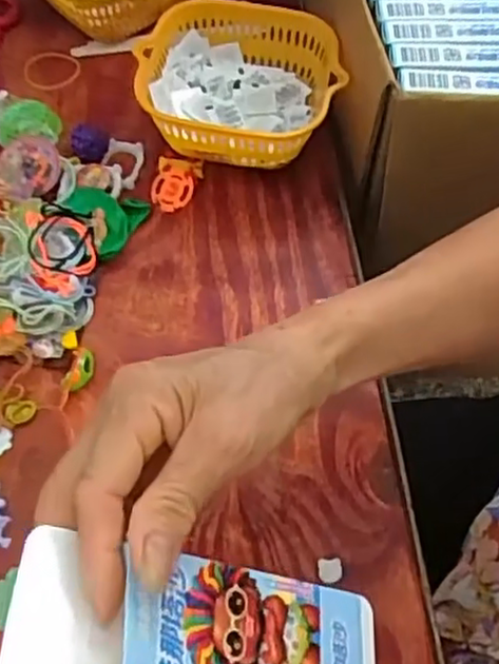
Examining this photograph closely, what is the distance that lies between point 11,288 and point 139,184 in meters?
0.129

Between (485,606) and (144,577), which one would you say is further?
(485,606)

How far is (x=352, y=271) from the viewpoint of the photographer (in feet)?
1.592

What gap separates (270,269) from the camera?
48.8cm

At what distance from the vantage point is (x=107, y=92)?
0.570 metres

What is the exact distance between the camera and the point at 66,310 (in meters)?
0.445

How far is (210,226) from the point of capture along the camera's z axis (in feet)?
1.654

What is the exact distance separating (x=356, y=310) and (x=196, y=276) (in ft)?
0.602

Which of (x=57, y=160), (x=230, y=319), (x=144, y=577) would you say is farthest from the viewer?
(x=57, y=160)

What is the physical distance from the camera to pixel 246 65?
563mm

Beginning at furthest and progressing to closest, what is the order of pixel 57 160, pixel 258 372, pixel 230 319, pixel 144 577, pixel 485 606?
pixel 57 160, pixel 230 319, pixel 485 606, pixel 258 372, pixel 144 577

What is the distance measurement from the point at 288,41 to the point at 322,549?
0.373m

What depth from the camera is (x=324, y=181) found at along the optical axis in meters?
0.527

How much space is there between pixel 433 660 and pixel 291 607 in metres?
0.119

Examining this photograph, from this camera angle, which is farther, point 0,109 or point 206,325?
point 0,109

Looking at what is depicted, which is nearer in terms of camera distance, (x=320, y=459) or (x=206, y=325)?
(x=320, y=459)

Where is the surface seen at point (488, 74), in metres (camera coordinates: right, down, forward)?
(0.153, -0.165, 0.441)

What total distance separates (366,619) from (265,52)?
0.424 m

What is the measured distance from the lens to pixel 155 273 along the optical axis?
48.7 centimetres

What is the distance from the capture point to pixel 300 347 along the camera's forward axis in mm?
309

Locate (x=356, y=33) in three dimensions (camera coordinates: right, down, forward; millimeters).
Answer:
(74, -207, 481)

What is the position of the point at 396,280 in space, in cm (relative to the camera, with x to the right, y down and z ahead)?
(6.9, -2.4, 33.4)
